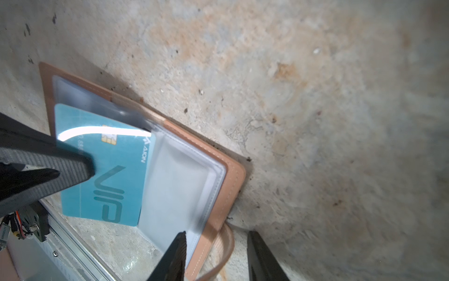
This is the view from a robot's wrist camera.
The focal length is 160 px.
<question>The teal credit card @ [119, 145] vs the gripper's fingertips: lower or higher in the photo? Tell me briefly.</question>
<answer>The teal credit card @ [119, 145] is higher in the photo.</answer>
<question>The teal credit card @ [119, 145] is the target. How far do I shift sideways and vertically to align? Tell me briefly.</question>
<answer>Shift it 2.6 in to the left and 1.7 in up.</answer>
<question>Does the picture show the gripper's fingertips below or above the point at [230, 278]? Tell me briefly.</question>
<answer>In the picture, the gripper's fingertips are above the point at [230, 278].</answer>
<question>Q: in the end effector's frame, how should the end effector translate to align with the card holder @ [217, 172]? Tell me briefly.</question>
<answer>Jog 0.1 in to the right and 1.4 in up.</answer>
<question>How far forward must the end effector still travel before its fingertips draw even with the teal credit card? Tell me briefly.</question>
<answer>Looks like 1.5 in.</answer>
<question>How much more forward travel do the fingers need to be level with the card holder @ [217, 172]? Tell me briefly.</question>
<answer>Roughly 0.6 in.</answer>
